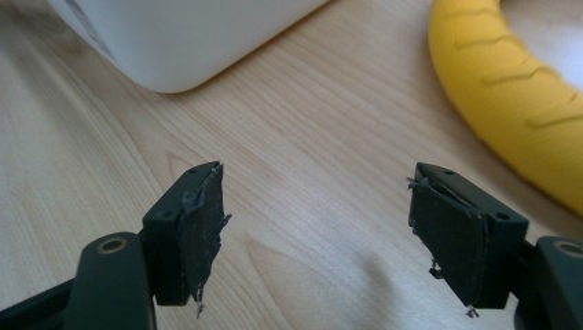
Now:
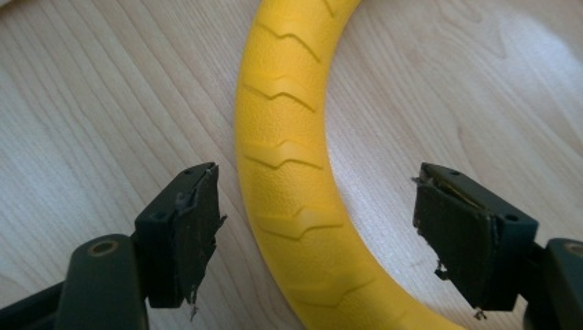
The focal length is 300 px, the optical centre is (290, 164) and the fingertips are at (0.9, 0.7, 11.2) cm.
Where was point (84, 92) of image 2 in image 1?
[302, 104]
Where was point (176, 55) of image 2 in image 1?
[364, 72]
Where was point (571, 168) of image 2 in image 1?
out of view
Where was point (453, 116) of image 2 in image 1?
out of view
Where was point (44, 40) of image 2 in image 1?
[263, 79]
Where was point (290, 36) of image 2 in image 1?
[485, 9]
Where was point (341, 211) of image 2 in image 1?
out of view
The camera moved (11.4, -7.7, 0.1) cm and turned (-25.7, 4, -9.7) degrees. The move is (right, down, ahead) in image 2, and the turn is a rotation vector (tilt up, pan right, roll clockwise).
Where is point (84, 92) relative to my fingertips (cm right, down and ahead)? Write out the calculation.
Same point in image 1: (302, 104)
Lens distortion: small
Without the rotation = (302, 104) rotated by (25.7, -4, 9.7) degrees = (307, -59)
Shift in x = 307 - 84 = 223 px
Pixels from centre = 307 - 290 = 17 px
Depth = (focal length * move right - pixels from centre * move ahead) / shift = (300 * 11.4 - 17 * 0.1) / 223 = (3420 - 1.7) / 223 = 3418.3 / 223 = 15.3 cm
Right of the camera = (x - centre x) * depth / focal length = (84 - 290) * 15.3 / 300 = -10.5 cm
Down from the camera = (y - centre y) * depth / focal length = (92 - 164) * 15.3 / 300 = -3.7 cm
Offset = (right, down, depth) - fingertips = (-10.5, -3.7, 15.3) - (0.9, 0.7, 11.2) = (-11.4, -4.4, 4.1) cm
Between the fingers? no
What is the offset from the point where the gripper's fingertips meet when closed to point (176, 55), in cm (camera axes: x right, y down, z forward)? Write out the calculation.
Same point in image 1: (364, 72)
Lens distortion: small
Without the rotation = (364, 72) rotated by (25.7, -4, 9.7) degrees = (391, -90)
Shift in x = 391 - 176 = 215 px
Pixels from centre = 391 - 290 = 101 px
Depth = (focal length * move right - pixels from centre * move ahead) / shift = (300 * 11.4 - 101 * 0.1) / 215 = (3420 - 10.1) / 215 = 3409.9 / 215 = 15.9 cm
Right of the camera = (x - centre x) * depth / focal length = (176 - 290) * 15.9 / 300 = -6.0 cm
Down from the camera = (y - centre y) * depth / focal length = (55 - 164) * 15.9 / 300 = -5.8 cm
Offset = (right, down, depth) - fingertips = (-6.0, -5.8, 15.9) - (0.9, 0.7, 11.2) = (-6.9, -6.5, 4.7) cm
Between the fingers? no
